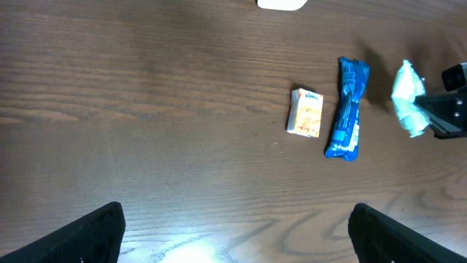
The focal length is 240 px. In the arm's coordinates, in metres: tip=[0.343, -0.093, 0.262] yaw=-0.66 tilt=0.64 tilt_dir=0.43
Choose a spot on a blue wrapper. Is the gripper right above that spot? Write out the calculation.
Blue wrapper: at (343, 149)
Spot straight below the gripper: (175, 171)
Offset right in the picture: about 0.292 m
Offset up in the picture: about 0.037 m
Picture right, in the arm's axes = (cos(yaw), sin(yaw)) = (cos(-0.66), sin(-0.66)) = (0.790, -0.613)
Picture up, in the arm's axes = (-sin(yaw), cos(yaw)) = (0.613, 0.790)
Move = offset right * picture right + offset up * picture up = 0.292 * (0.790, -0.613) + 0.037 * (0.613, 0.790) = (0.253, -0.150) m
Goal = tip + move = (0.343, -0.093) + (0.253, -0.150) = (0.596, -0.243) m
Length of the move = sqrt(0.253^2 + (-0.150)^2) = 0.294 m
Lined up (within 0.02 m)? 0.294 >= 0.02, so no
